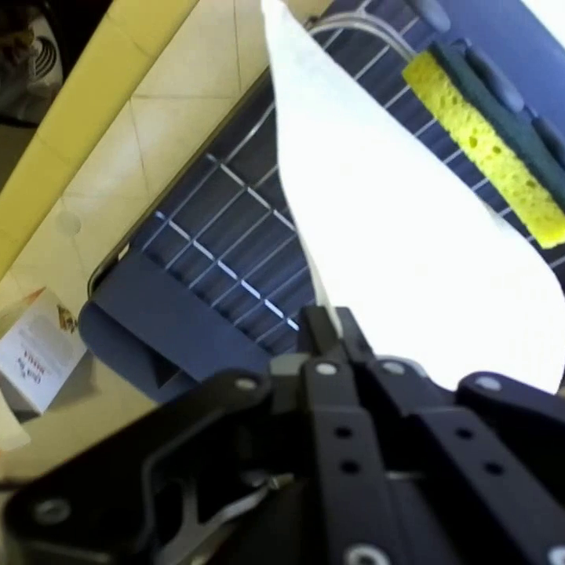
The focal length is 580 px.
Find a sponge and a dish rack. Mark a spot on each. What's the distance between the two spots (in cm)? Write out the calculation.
Sponge: at (498, 140), depth ≈ 27.4 cm
Dish rack: at (216, 236), depth ≈ 50.0 cm
Offset in the image plane ≈ 13.8 cm
Depth offset = 50.0 − 27.4 = 22.6 cm
Total distance = √(offset in the image plane² + depth offset²) = √(13.8² + 22.6²) = 26.5 cm
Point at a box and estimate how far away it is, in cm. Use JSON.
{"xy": [13, 366], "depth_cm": 67.4}
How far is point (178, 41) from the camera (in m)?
0.487
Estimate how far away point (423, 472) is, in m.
0.099
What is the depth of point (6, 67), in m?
1.062
